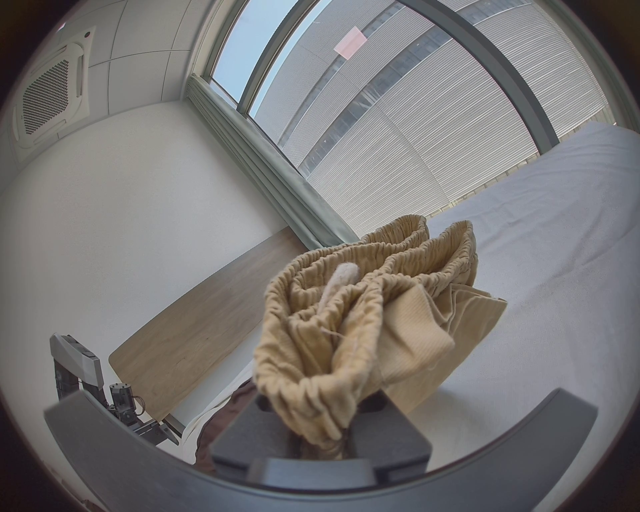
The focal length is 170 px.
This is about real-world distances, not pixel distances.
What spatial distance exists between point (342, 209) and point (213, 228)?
0.903 meters

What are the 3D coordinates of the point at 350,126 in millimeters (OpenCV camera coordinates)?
(194, -803, 907)

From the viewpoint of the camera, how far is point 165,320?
2.148ft

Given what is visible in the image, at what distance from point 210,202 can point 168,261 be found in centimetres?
50.8

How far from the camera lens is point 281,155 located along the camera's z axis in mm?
1159

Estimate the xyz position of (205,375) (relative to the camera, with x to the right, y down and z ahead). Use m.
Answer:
(-0.557, 0.580, 0.647)

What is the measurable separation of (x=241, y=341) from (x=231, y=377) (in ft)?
0.655

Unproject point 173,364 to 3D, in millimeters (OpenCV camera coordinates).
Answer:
(-697, 515, 587)

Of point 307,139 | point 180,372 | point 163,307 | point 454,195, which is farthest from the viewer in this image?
point 307,139

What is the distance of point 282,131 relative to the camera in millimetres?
1140

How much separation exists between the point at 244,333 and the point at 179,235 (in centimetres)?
71.1

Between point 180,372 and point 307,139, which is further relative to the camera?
point 307,139

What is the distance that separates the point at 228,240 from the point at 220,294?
0.368 m

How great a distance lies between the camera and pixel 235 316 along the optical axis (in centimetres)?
86.5

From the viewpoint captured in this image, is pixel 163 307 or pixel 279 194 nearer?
pixel 163 307

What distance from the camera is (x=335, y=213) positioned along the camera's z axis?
1.196 m

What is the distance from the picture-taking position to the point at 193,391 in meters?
0.581

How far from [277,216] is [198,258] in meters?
0.671

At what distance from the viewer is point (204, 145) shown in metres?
1.195

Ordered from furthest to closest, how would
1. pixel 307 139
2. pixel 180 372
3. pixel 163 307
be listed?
pixel 307 139
pixel 163 307
pixel 180 372

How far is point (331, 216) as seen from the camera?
1182mm

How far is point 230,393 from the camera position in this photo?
1.793 ft
